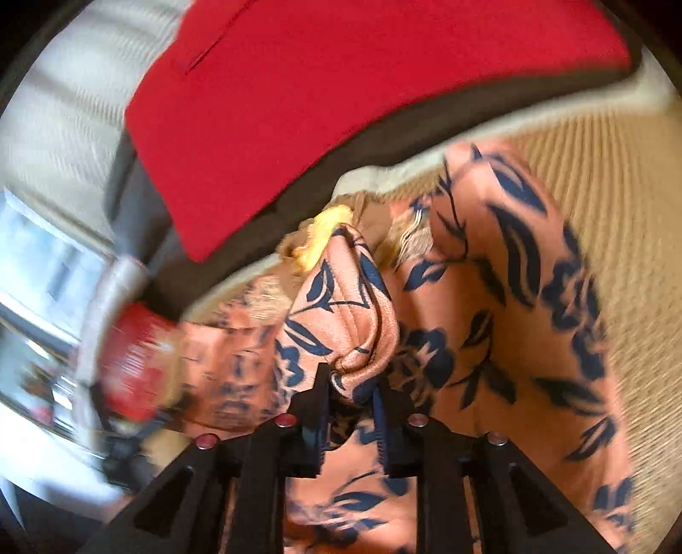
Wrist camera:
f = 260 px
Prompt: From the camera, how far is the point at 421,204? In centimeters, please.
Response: ~18.2 cm

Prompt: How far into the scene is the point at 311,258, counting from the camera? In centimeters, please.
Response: ~24.7 cm

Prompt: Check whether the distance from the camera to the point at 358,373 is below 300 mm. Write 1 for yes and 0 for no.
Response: 1

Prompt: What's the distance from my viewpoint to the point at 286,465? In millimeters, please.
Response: ~65 mm

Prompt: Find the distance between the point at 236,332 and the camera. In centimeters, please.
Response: ~31.2 cm

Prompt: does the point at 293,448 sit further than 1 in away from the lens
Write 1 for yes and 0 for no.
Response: 1

